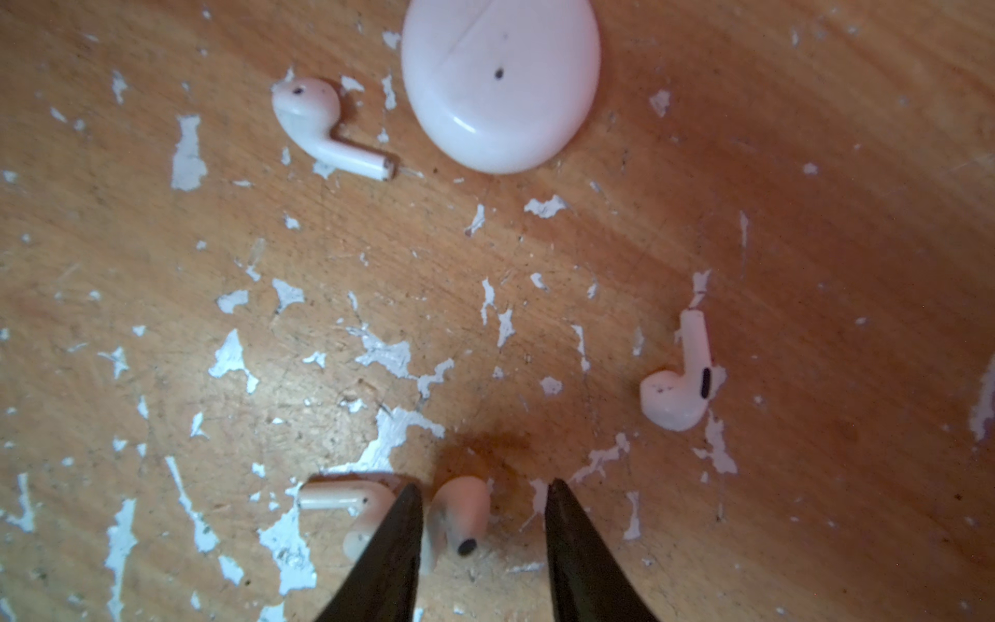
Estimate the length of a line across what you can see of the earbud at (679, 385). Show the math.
Actual size ~ 2.7 cm
Edges: (657, 424), (707, 337)
Apparent size = sqrt((707 - 657)**2 + (424 - 337)**2) = 100 px
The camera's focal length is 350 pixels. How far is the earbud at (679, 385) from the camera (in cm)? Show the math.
Distance = focal length * actual size / apparent size = 350 * 2.7 / 100 = 9.5 cm
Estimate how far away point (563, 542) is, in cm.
7.7
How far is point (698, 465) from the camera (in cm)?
10.9
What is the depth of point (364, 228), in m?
0.101
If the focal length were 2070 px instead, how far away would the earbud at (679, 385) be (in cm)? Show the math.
Distance = focal length * actual size / apparent size = 2070 * 2.7 / 100 = 55.9 cm
